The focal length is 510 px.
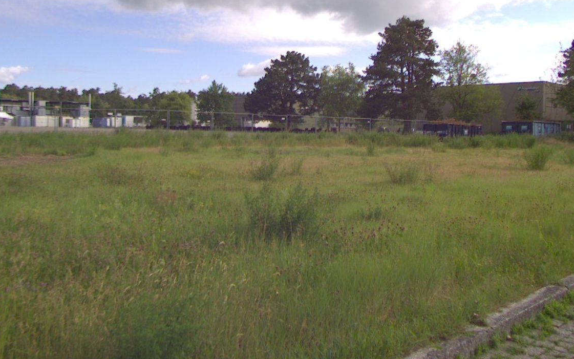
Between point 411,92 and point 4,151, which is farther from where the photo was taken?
point 411,92

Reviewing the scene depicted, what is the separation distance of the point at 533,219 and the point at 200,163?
35.6 ft

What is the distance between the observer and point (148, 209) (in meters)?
7.50

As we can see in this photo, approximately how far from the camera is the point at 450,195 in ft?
35.8

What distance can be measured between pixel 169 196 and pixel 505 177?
1044 centimetres

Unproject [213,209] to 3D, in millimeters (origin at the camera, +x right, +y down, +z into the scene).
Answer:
(-1187, 455, 8133)

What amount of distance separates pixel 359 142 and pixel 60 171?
21.4 m

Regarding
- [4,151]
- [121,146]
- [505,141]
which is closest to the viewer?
[4,151]

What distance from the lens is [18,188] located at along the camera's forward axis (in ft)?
31.3

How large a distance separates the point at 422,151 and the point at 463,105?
5830 cm

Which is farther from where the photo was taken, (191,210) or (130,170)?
(130,170)

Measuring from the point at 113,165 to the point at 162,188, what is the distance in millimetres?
5955

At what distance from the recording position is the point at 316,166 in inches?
653

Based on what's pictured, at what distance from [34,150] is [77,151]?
155cm

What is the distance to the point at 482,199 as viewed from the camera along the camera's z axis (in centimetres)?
940

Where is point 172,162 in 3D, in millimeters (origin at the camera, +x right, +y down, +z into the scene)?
(-3673, -533, 16182)

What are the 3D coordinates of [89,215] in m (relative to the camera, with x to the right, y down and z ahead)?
(-2.73, 0.48, 6.95)

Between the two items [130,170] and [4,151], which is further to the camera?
[4,151]

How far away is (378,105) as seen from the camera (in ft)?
260

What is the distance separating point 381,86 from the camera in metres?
78.6

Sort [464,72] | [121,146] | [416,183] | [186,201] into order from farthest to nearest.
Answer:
[464,72]
[121,146]
[416,183]
[186,201]

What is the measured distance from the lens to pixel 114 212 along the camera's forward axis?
22.6 feet

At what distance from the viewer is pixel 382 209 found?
7747mm
